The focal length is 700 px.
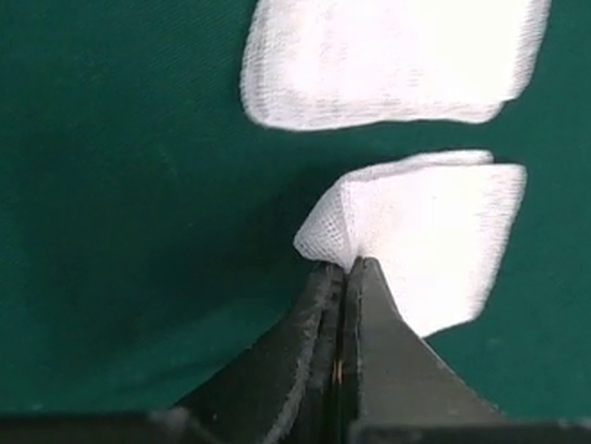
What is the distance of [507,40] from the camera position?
15.8cm

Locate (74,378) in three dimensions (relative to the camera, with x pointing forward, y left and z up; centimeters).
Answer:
(15.9, 4.6, -3.2)

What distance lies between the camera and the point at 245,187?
0.499ft

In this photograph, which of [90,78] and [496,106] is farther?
[496,106]

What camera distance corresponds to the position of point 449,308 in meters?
0.19

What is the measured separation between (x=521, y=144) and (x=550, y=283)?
4.8 centimetres

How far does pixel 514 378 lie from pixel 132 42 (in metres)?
0.15

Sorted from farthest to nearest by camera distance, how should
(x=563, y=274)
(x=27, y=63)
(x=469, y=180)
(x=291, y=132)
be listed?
(x=563, y=274)
(x=469, y=180)
(x=291, y=132)
(x=27, y=63)

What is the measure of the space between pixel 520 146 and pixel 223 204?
77 mm

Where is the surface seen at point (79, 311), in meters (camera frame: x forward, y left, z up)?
(0.152, 0.043, -0.018)

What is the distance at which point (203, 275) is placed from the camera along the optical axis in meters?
0.16

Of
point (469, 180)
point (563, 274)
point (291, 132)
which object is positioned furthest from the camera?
point (563, 274)

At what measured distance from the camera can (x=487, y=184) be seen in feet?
0.57

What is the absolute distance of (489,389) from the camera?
0.686 feet

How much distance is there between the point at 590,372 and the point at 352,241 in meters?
0.11

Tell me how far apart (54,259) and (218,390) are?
0.07 m

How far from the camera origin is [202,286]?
159mm

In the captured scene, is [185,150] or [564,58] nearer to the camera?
[185,150]

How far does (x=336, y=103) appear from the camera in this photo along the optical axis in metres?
0.15

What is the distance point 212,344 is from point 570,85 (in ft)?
0.36

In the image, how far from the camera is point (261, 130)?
5.81 inches

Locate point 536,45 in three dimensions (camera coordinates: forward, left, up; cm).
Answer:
(16.2, -5.8, 4.3)

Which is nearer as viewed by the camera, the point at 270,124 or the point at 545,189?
the point at 270,124
